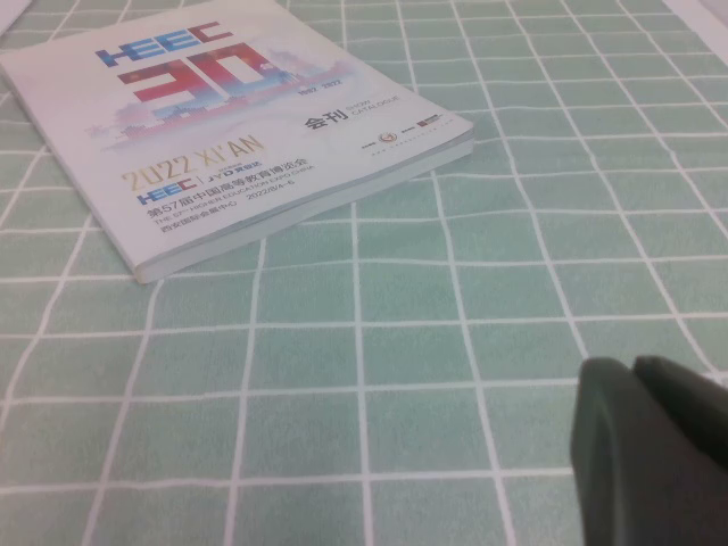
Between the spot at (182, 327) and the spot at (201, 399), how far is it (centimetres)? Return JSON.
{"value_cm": 4.4}
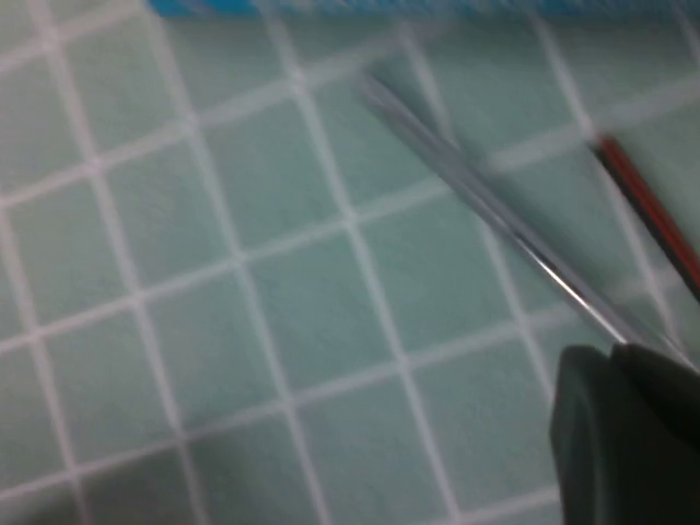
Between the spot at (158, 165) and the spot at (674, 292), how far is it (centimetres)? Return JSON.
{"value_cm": 17.6}
